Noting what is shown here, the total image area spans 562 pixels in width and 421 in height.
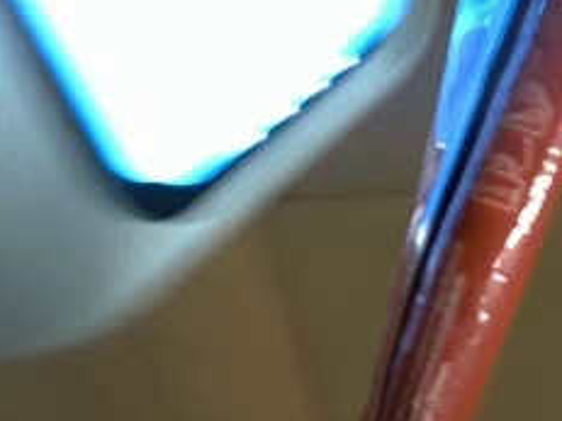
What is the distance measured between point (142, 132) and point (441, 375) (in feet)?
0.21

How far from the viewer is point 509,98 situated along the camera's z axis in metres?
0.08

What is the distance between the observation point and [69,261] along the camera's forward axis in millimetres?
124

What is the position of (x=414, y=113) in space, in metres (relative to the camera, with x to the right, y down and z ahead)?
(0.044, -0.031, 0.258)

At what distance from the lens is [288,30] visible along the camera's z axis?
0.470 ft

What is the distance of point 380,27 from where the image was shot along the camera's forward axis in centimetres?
16.1

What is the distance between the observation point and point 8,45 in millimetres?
109

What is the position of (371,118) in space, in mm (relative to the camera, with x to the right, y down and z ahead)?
(31, -31, 267)

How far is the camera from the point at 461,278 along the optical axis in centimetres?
7.9

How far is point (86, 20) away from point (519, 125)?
6.4cm

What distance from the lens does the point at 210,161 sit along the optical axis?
135mm

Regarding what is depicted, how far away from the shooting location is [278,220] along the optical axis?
0.928 ft

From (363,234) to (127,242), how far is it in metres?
0.17

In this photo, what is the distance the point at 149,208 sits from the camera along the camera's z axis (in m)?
0.13

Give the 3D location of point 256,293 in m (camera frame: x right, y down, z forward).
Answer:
(-0.007, 0.028, 0.268)

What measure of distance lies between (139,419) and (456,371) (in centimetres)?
15.3
